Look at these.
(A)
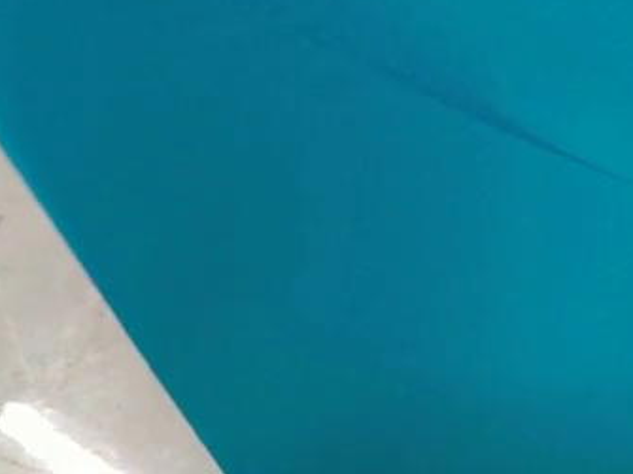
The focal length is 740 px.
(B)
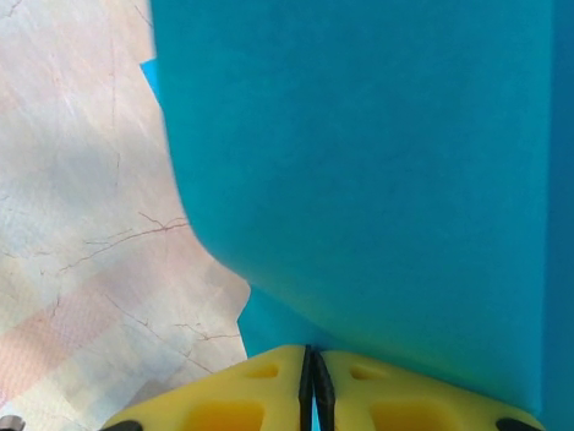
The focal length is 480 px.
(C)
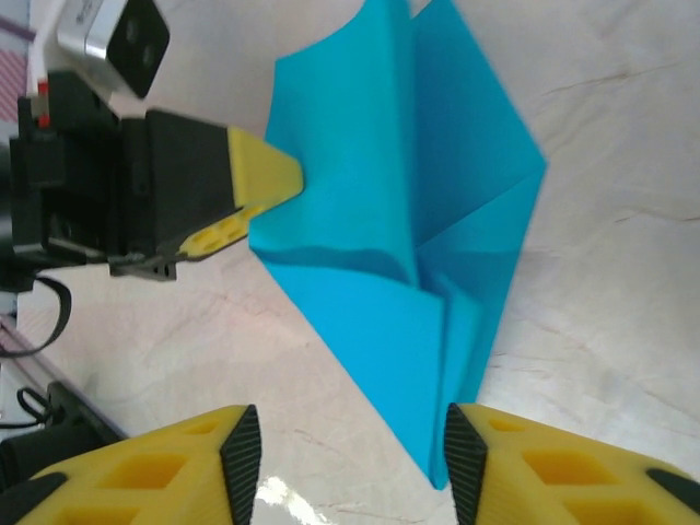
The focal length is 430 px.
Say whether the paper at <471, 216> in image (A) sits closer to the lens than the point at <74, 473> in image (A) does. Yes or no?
yes
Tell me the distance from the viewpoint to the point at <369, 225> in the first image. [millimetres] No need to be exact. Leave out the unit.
94
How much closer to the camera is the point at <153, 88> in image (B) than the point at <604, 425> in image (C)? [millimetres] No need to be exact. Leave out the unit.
65
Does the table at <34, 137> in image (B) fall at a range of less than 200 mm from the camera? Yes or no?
yes
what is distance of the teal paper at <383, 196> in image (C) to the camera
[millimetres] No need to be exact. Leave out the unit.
190
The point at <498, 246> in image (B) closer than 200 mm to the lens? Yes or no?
yes
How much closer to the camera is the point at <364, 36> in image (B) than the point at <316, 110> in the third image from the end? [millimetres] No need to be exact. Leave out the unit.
33
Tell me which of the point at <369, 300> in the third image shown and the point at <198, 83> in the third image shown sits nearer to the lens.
point at <369, 300> in the third image shown
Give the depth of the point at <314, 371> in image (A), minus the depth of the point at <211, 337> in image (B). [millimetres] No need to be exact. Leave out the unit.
-26
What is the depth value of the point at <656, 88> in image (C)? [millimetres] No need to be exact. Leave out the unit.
139
